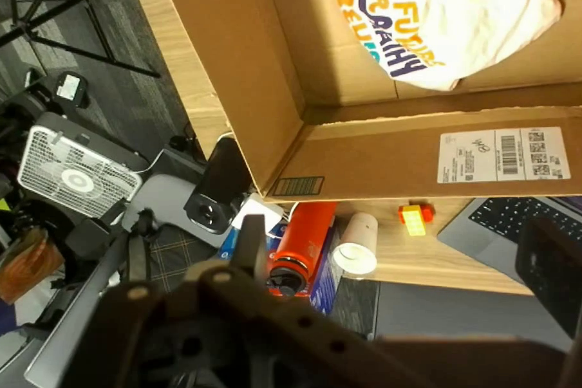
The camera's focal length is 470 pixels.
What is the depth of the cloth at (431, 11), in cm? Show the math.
Physical size ~ 30.0 cm
Opposite edges: (342, 11), (561, 11)
Size in pixels = 561 - 342 = 219 px
Depth = focal length * physical size / size in pixels = 470 * 30.0 / 219 = 64.4 cm
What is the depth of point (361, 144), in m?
0.714
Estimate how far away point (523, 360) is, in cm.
9.0
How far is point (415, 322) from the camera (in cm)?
125.1
